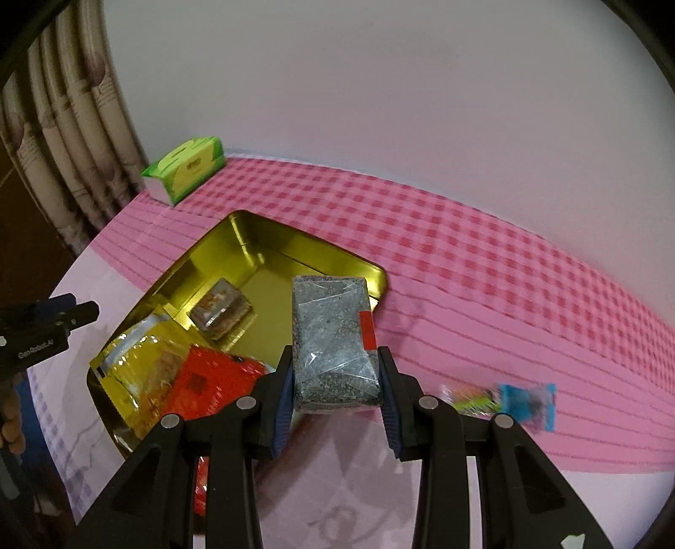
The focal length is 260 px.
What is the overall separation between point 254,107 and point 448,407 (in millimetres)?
462

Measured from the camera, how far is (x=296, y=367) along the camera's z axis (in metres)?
0.104

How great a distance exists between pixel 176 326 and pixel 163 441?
0.525 feet

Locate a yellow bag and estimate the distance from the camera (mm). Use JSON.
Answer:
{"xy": [135, 372], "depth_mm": 150}

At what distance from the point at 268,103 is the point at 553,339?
0.489 metres

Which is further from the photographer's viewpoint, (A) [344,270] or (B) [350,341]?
(A) [344,270]

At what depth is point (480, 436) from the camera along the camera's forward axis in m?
0.062

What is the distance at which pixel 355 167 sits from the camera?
0.354 m

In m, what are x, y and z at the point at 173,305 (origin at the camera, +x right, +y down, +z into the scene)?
(-0.160, 0.020, 0.214)

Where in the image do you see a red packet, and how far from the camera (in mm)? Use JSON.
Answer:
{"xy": [203, 384], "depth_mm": 142}

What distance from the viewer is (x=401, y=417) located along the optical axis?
73 millimetres

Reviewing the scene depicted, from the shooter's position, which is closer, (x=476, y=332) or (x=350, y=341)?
(x=350, y=341)

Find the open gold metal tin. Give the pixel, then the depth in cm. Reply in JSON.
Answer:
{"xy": [253, 241], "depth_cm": 26.5}

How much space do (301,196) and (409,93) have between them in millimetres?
194

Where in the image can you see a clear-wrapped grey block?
(333,342)

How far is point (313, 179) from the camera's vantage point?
0.352 meters

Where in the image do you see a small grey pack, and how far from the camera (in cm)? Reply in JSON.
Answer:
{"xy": [220, 311], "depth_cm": 20.3}

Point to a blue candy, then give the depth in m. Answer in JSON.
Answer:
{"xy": [525, 403], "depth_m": 0.141}

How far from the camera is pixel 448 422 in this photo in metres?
0.065

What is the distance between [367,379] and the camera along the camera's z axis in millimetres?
101

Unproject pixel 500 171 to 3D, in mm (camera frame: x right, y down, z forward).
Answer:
(198, -138, 247)

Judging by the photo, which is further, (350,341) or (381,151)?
(381,151)

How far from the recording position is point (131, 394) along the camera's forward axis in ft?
0.459
